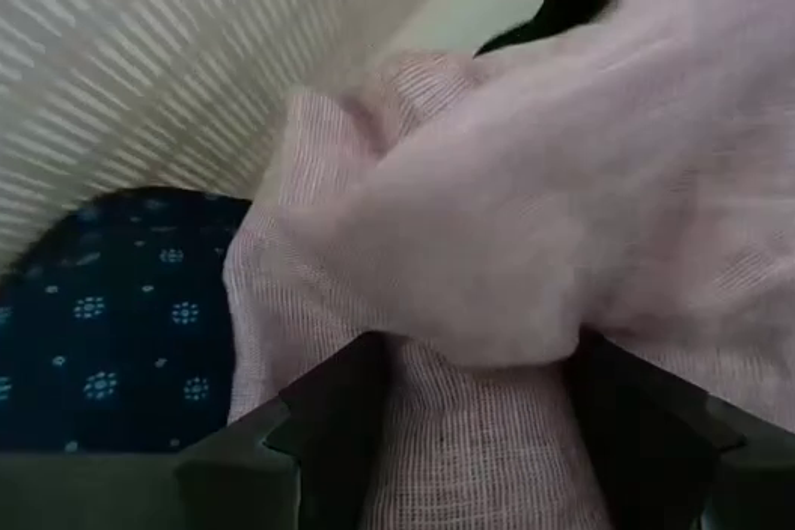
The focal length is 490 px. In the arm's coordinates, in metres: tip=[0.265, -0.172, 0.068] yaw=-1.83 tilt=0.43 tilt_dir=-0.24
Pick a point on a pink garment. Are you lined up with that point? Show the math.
Pink garment: pixel (453, 325)
Spot straight below the gripper: (476, 357)
Offset right in the picture ≈ -0.005 m
Offset up in the picture ≈ 0.007 m
Picture right, in the arm's axes = (cos(yaw), sin(yaw)) = (cos(-1.83), sin(-1.83)) = (-0.256, -0.967)
Picture up, in the arm's axes = (-sin(yaw), cos(yaw)) = (0.967, -0.256)
Move = offset right × picture right + offset up × picture up = -0.005 × (-0.256, -0.967) + 0.007 × (0.967, -0.256) = (0.008, 0.003) m
Goal = tip + move = (0.265, -0.172) + (0.008, 0.003) = (0.273, -0.169) m
Length of the move = √(0.008² + 0.003²) = 0.009 m
Lined up (within 0.02 m)? 0.009 < 0.02, so yes
